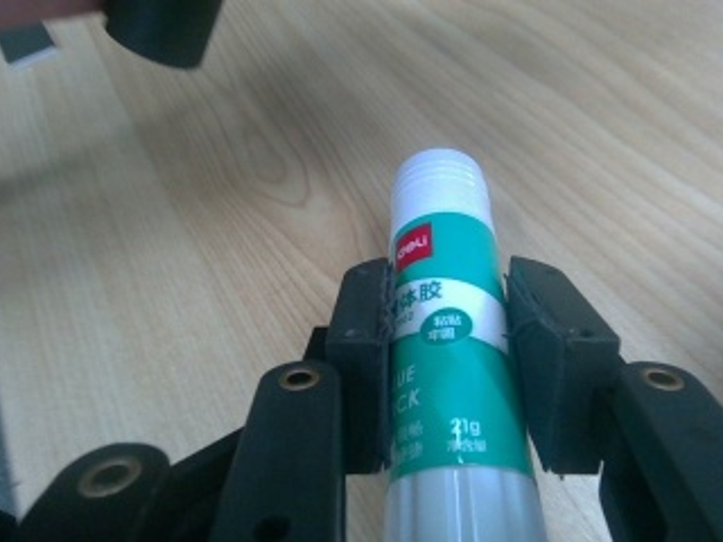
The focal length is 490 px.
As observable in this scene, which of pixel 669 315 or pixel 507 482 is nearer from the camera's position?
pixel 507 482

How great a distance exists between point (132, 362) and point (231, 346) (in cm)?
2.8

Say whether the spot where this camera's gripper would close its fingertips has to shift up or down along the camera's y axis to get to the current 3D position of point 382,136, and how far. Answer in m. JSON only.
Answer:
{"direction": "up", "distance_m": 0.053}

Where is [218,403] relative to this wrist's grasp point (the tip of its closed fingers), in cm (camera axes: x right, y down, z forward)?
(-5.6, 2.7, 1.8)

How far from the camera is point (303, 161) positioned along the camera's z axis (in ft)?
0.56

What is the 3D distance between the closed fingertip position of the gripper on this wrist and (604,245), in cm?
5.8

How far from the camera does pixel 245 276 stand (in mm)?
149

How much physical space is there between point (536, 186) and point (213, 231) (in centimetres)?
10.3

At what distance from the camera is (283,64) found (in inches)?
7.93

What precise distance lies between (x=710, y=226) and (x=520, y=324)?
0.09 meters

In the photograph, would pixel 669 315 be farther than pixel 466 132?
No

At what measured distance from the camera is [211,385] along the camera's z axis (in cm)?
13.2

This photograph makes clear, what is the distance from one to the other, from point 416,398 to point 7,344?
0.429ft

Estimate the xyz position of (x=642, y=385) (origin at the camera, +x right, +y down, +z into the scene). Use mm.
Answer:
(38, 15, 62)

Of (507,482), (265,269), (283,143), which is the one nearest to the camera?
(507,482)

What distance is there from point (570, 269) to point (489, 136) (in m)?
0.06

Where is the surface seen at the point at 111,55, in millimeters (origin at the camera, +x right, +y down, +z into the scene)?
(-107, -93, 221)

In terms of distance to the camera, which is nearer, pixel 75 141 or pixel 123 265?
pixel 123 265

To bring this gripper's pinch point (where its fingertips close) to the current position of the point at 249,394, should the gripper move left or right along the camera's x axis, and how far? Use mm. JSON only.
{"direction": "left", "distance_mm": 48}

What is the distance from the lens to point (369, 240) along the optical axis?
0.15 meters

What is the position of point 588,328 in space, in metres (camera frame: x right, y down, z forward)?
(0.034, 0.009, 0.070)

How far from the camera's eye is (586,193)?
146 mm

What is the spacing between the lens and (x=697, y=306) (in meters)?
0.12

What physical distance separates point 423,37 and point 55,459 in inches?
7.41

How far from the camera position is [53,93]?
0.694 feet

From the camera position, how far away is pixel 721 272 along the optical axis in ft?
0.41

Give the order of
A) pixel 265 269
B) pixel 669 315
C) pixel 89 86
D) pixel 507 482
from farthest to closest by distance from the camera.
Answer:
pixel 89 86 → pixel 265 269 → pixel 669 315 → pixel 507 482
